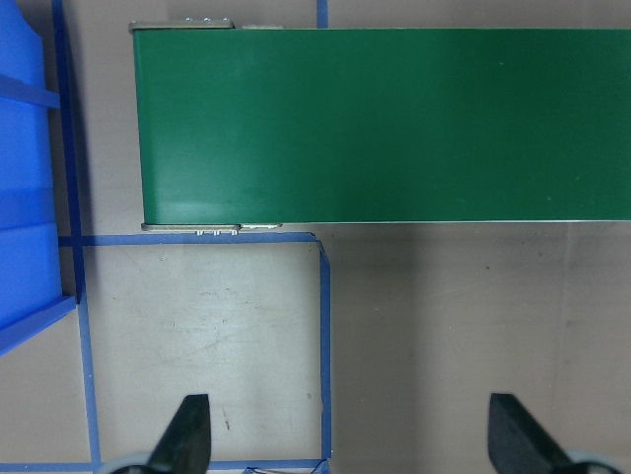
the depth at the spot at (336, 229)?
443 millimetres.
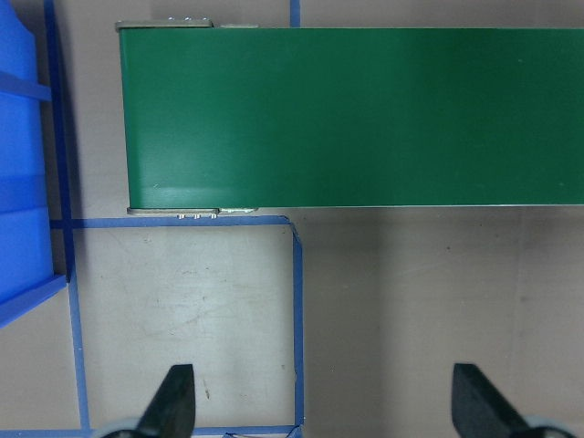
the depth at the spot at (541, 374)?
475 millimetres.
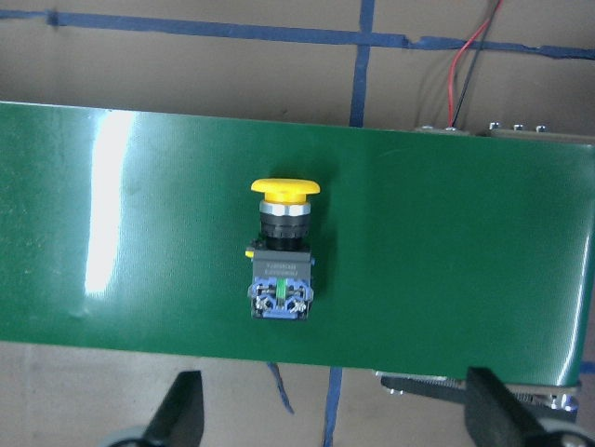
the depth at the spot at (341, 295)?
273 millimetres.
